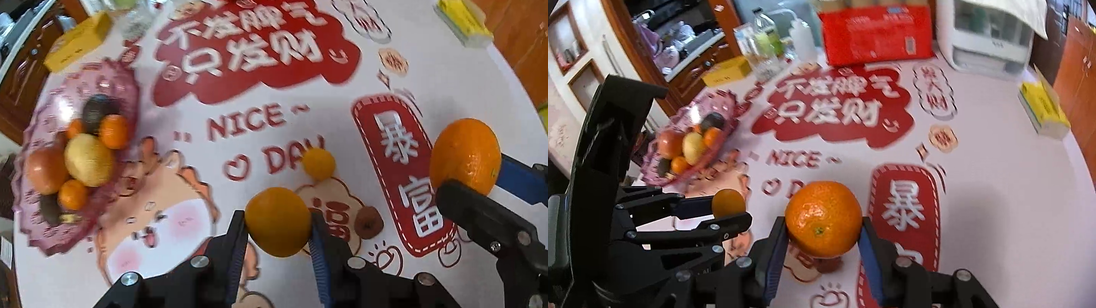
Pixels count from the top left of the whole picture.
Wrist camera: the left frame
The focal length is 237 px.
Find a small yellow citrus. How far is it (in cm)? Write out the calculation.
Pixel: (318, 163)
Edge pixels: (306, 149), (331, 177)
Size in pixels = sqrt((331 - 306)^2 + (177 - 149)^2) = 38 px
Real size ≈ 3.7 cm
Distance from the camera = focal length * real size / size in pixels = 237 * 3.7 / 38 = 23.1 cm
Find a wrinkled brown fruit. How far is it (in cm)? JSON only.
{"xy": [368, 223], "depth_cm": 20.4}
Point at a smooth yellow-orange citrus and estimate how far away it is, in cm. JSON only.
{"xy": [278, 222], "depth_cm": 10.6}
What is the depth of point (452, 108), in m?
0.28
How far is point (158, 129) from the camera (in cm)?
28.2
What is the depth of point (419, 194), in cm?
23.6
